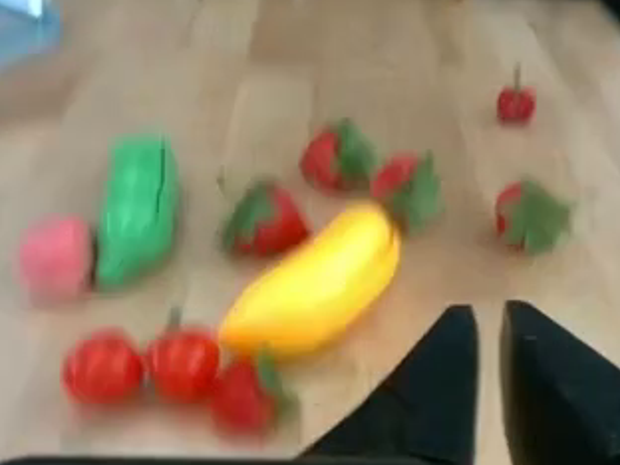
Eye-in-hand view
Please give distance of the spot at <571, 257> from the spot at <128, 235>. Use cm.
About 20.4 centimetres, straight-line.
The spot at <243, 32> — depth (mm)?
Looks like 488 millimetres.
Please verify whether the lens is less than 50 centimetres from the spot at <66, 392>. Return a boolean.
True
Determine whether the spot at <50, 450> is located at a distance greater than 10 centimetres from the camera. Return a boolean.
True
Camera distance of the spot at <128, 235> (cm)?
About 27.5 centimetres.
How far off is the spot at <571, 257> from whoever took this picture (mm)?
The depth is 304 millimetres.
